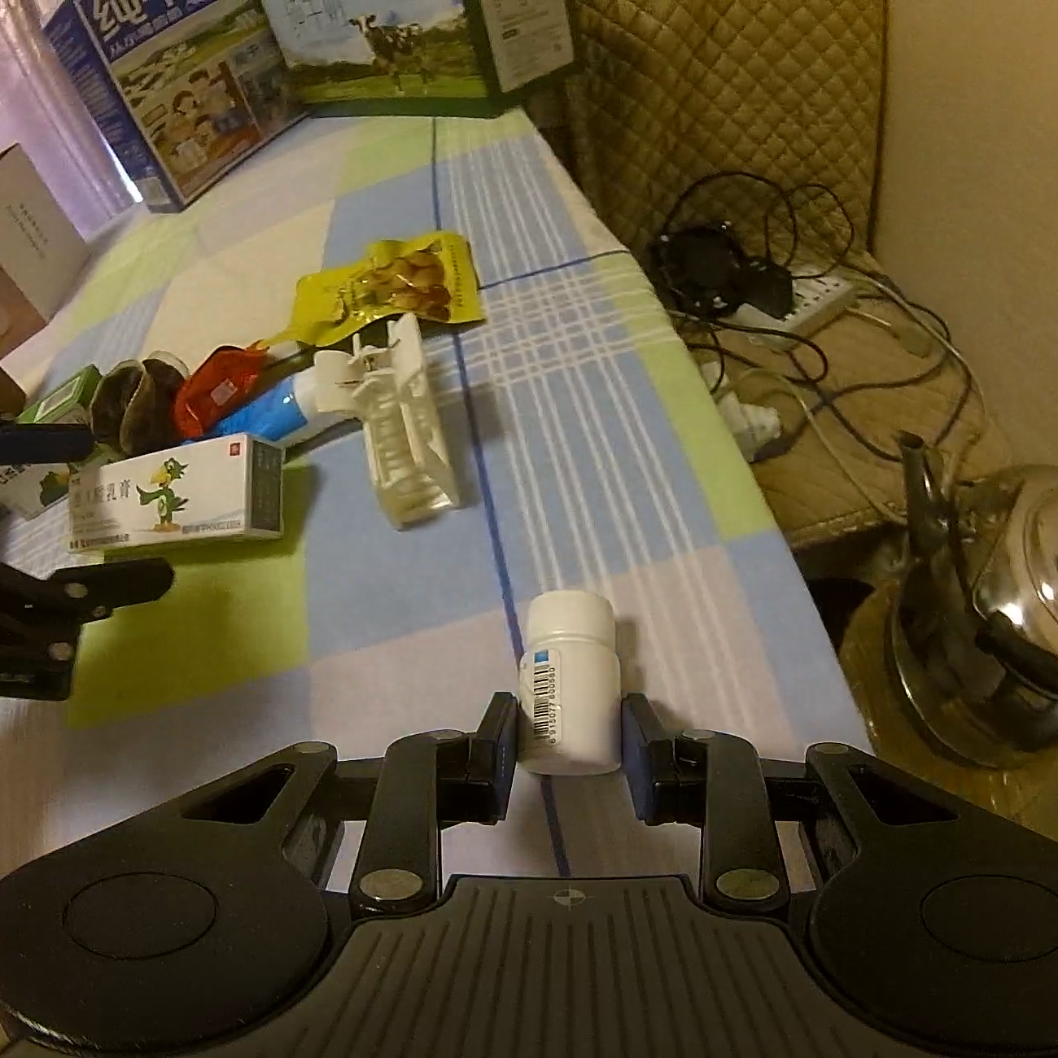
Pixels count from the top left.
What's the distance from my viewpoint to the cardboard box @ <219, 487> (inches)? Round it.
8
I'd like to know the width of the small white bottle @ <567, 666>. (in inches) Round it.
1
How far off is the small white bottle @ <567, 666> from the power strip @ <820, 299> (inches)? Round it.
26
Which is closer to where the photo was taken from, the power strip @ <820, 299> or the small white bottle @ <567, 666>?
small white bottle
